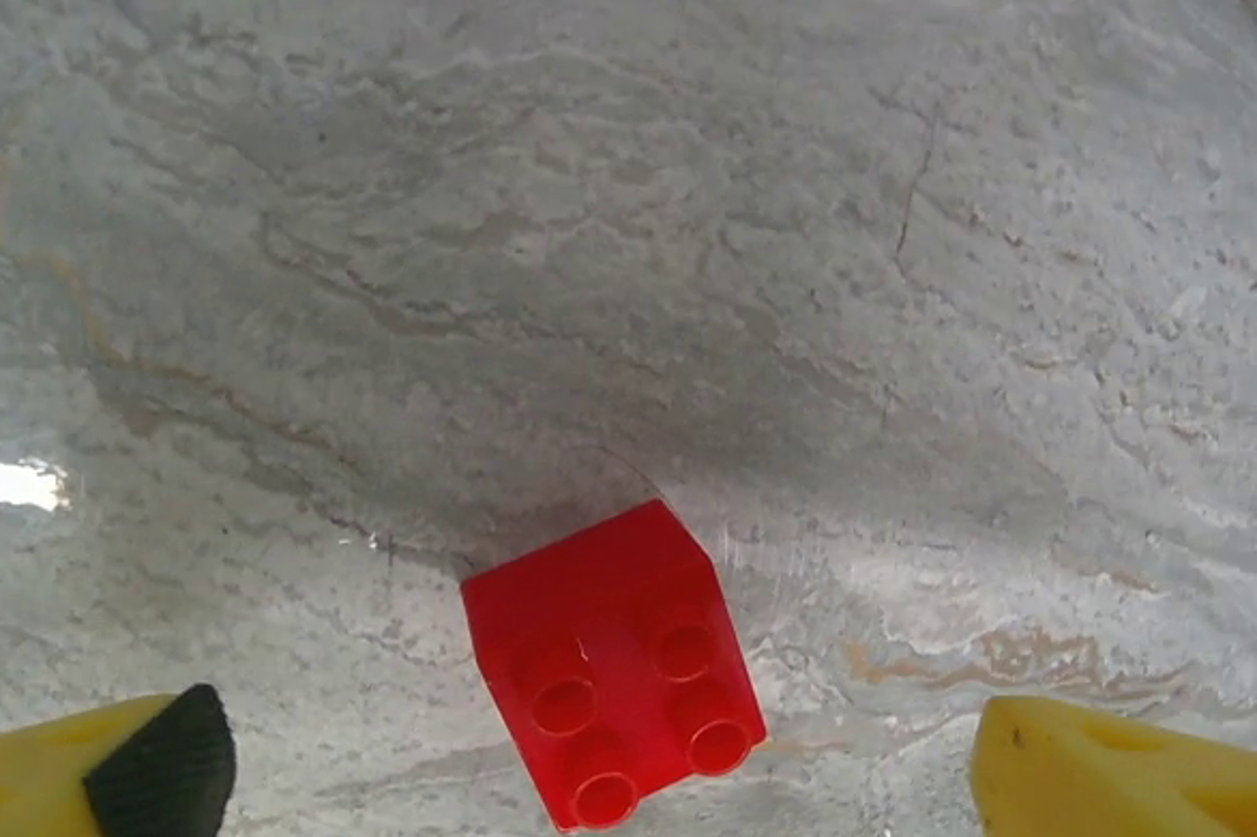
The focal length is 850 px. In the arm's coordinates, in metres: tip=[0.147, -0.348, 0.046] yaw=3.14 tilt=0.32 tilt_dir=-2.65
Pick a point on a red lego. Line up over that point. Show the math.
Red lego: at (601, 634)
Going straight down, the gripper lands at: (573, 699)
Offset right in the picture ≈ 0.004 m
Offset up in the picture ≈ 0.006 m
Picture right, in the arm's axes = (cos(yaw), sin(yaw)) = (cos(3.14), sin(3.14)) = (-1.000, 0.002)
Picture up, in the arm's axes = (-sin(yaw), cos(yaw)) = (-0.002, -1.000)
Move = offset right × picture right + offset up × picture up = 0.004 × (-1.000, 0.002) + 0.006 × (-0.002, -1.000) = (-0.004, -0.006) m
Goal = tip + move = (0.147, -0.348) + (-0.004, -0.006) = (0.143, -0.354) m
Distance to move = √((-0.004)² + (-0.006)²) = 0.007 m
Lined up before the move (within 0.02 m)? 0.007 < 0.02, so yes
